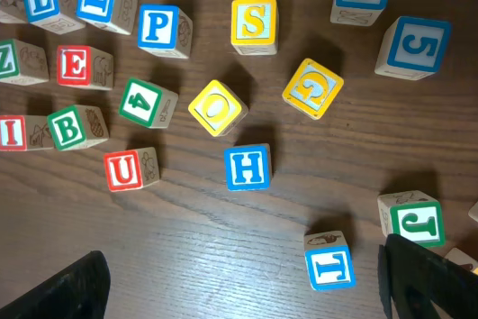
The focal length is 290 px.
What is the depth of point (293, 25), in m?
0.218
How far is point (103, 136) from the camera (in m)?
0.251
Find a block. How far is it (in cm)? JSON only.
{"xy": [315, 85], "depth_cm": 19.1}
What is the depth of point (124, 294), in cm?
27.4
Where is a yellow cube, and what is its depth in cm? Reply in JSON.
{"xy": [217, 108], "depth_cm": 20.6}
